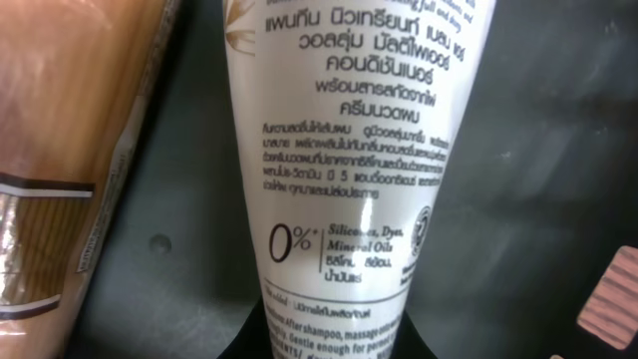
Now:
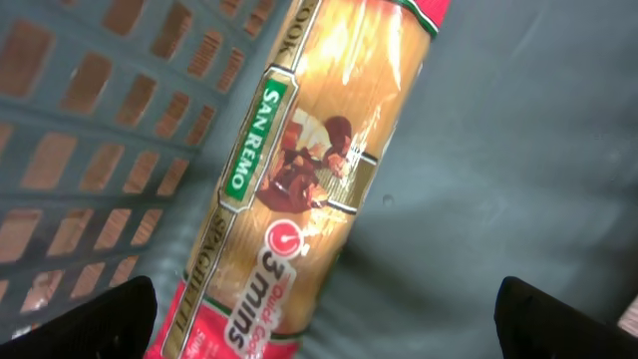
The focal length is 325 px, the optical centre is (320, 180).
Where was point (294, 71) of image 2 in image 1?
out of view
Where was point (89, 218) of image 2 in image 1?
out of view
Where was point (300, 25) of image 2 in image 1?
out of view
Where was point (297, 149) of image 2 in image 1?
out of view
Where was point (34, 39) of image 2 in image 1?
out of view
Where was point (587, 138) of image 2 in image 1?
[477, 129]
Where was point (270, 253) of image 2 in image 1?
out of view
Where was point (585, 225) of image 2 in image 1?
[470, 268]
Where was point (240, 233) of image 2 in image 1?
out of view
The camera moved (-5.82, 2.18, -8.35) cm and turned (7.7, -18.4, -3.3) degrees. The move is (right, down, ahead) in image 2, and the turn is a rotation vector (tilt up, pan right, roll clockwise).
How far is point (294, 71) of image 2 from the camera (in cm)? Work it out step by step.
In image 1: out of view, so can't triangulate
Estimated depth ≈ 16.9 cm
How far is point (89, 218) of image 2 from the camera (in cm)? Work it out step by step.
In image 1: out of view, so can't triangulate
Estimated depth ≈ 16.1 cm
